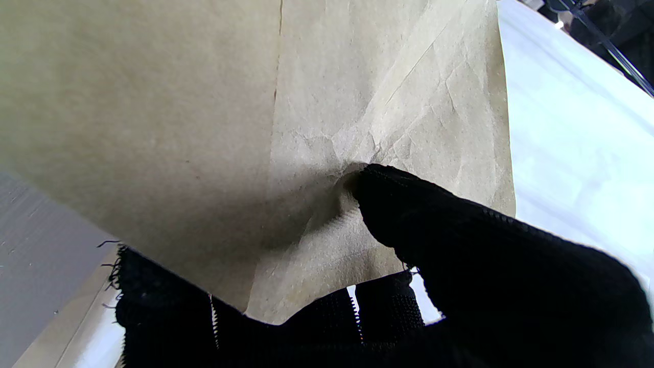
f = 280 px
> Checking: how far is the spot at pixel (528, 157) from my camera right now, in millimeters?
677 mm
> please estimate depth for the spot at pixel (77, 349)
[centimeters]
41.6 cm
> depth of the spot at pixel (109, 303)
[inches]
17.3 in
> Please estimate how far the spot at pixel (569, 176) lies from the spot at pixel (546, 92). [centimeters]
24.2 cm
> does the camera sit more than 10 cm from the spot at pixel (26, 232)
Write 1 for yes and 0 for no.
1
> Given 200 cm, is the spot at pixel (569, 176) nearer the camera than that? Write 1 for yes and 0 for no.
1
